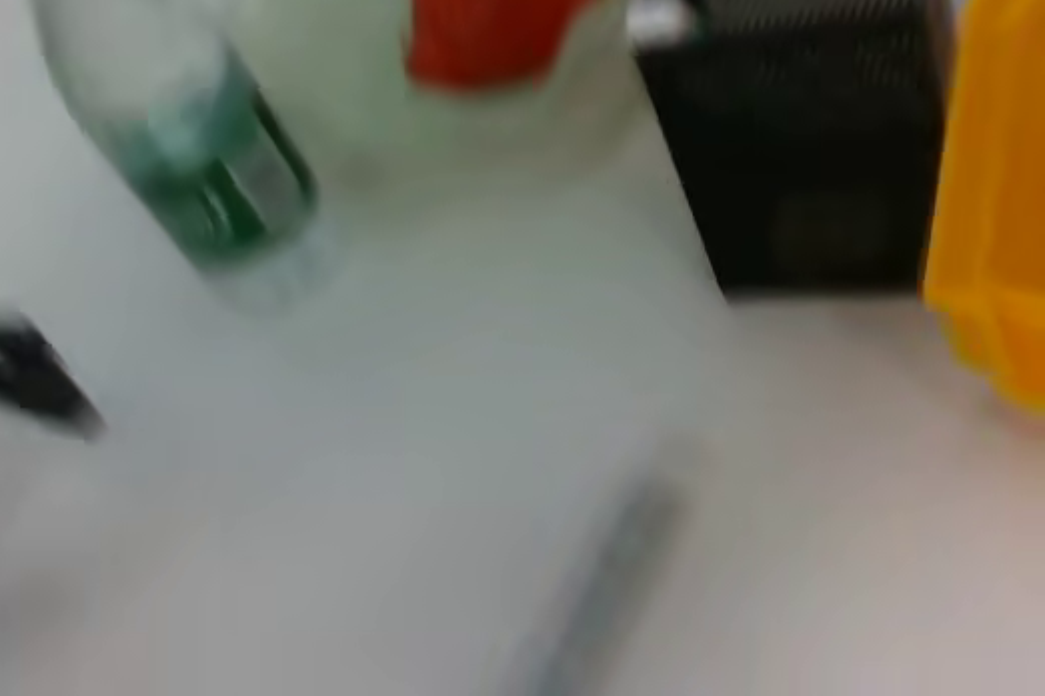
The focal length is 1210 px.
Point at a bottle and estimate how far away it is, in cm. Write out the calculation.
Pixel: (157, 87)
Edge pixels: (102, 151), (238, 54)
Size in pixels = √((238 − 102)² + (151 − 54)²) = 167 px
True size ≈ 5.5 cm
Depth = focal length × true size ÷ size in pixels = 1210 × 5.5 ÷ 167 = 39.9 cm
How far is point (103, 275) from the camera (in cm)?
48.1
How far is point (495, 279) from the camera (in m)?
0.405
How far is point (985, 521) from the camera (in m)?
0.296
